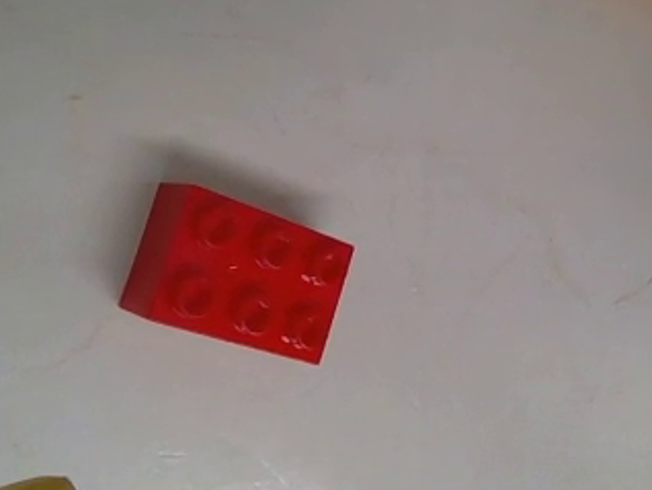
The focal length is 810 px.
Q1. what is distance between the red brick at (236, 271) and point (347, 298)
Answer in centimetres. A rough figure will do. Tell me briefly.
A1. Approximately 5 cm.

Q2. what is distance between point (439, 365) and point (138, 486)
Answer in centimetres. A rough figure will do. Tell me briefly.
A2. Approximately 10 cm.

Q3. what is distance between point (318, 275) and point (503, 140)
Answer in centimetres. A rough figure will do. Tell me briefly.
A3. Approximately 9 cm.

